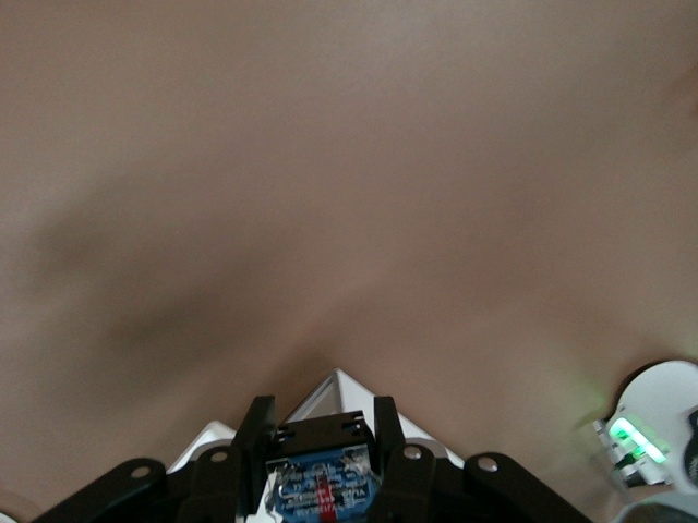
**Question:** Give me the range from the camera to the point at 148,367.
A) 22in
B) 38in
**Answer:** A

**Question:** farther from camera: the point at 226,272 or the point at 589,425?
A) the point at 589,425
B) the point at 226,272
**Answer:** A

**Question:** At what distance from the camera does the point at 16,450 appear?
A) 46in
B) 196in
C) 22in
D) 94in
**Answer:** C

**Question:** Report the depth value at the point at 261,206.
A) 10in
B) 20in
**Answer:** B

**Question:** What's the distance between the point at 226,272 and the point at 421,242?
A) 19in
B) 10in
C) 39in
D) 76in
**Answer:** B

**Question:** How far is the point at 421,242 from where the picture was taken?
A) 11in
B) 6in
C) 21in
D) 3in
**Answer:** C

